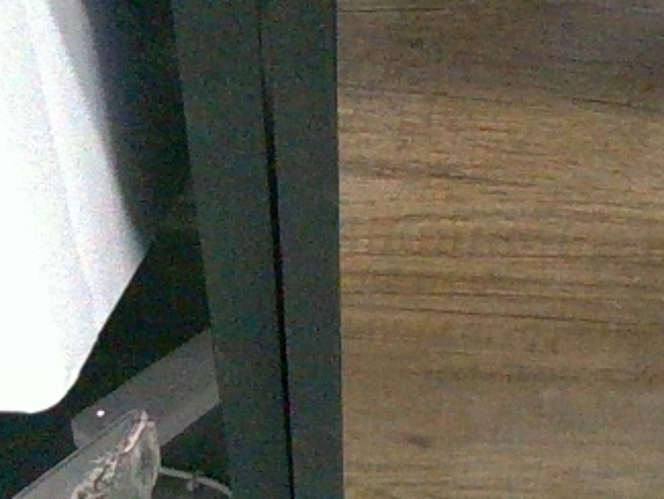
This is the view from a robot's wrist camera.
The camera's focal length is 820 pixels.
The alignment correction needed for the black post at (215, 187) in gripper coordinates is 0.096 meters left and 0.082 meters down.
